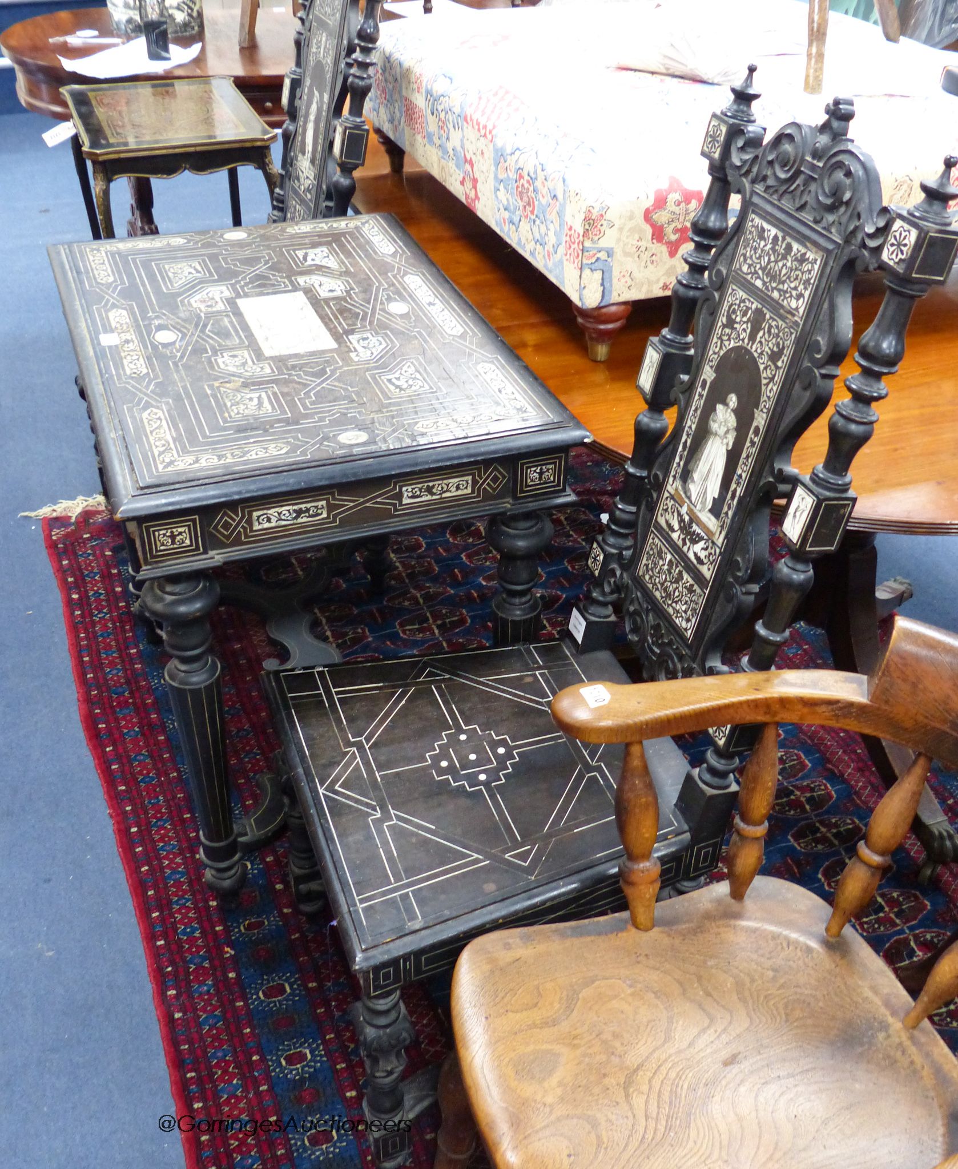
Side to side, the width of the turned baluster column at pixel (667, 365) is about 0.05 m.
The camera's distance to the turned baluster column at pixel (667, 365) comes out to 1.98 m.
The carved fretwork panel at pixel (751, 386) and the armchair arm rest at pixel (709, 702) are 0.39 m apart.
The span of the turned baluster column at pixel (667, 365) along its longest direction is 0.74 m.
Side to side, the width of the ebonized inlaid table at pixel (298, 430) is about 0.72 m.
